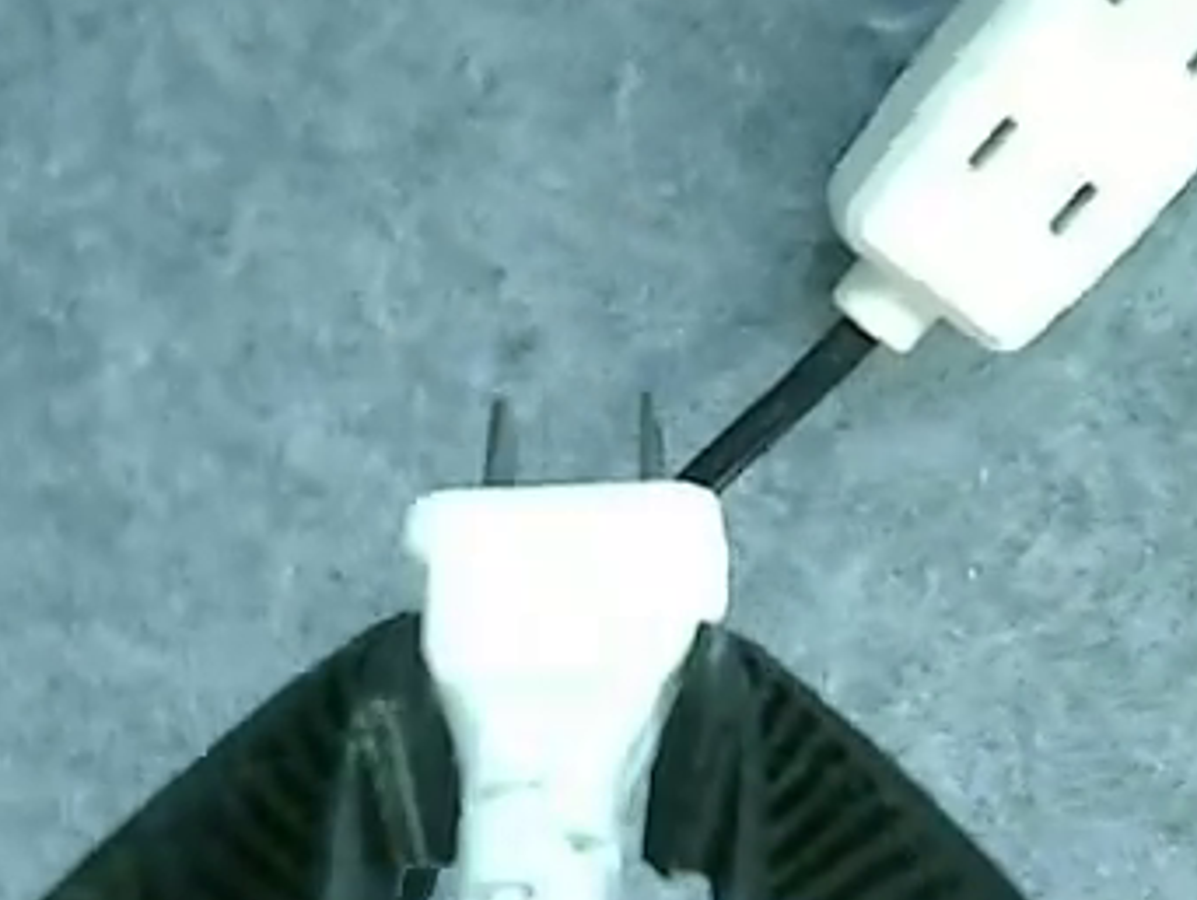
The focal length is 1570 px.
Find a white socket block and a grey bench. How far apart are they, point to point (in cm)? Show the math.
White socket block: at (1072, 106), depth ≈ 16.5 cm
Grey bench: at (5, 183), depth ≈ 19.3 cm
Gap across the image ≈ 12.3 cm
Depth gap = 19.3 − 16.5 = 2.8 cm
Total distance = √(gap across the image² + depth gap²) = √(12.3² + 2.8²) = 12.6 cm
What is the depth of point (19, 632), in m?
0.216
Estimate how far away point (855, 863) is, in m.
0.101
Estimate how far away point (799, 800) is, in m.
0.108
